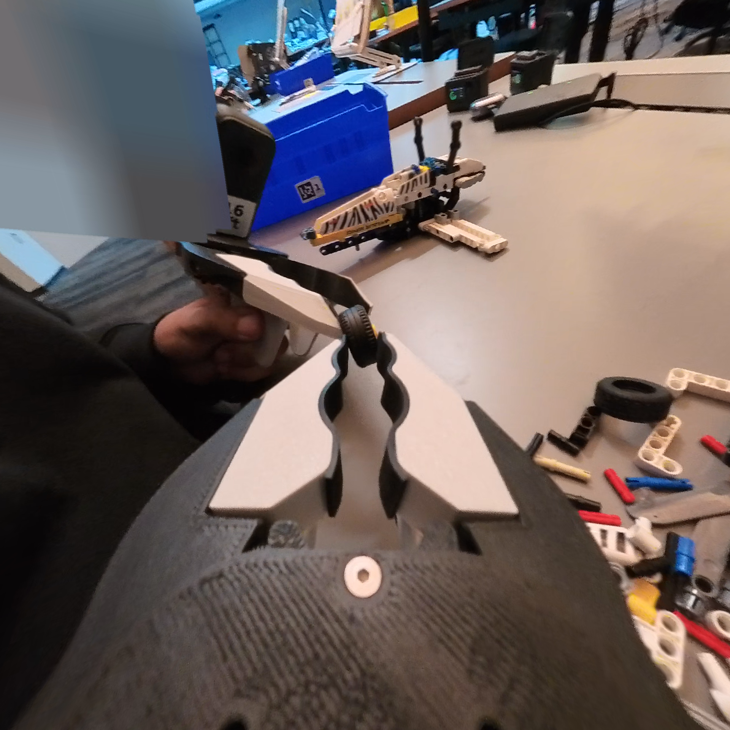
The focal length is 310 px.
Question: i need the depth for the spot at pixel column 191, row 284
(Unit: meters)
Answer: 2.26 m

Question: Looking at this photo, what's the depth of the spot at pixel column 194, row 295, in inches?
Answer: 83 in

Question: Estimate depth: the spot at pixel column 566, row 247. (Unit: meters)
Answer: 0.27 m

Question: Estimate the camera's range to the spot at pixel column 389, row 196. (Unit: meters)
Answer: 0.32 m

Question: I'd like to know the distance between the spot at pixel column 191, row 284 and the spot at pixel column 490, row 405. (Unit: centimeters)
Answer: 255 cm

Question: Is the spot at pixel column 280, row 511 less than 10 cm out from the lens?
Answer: Yes

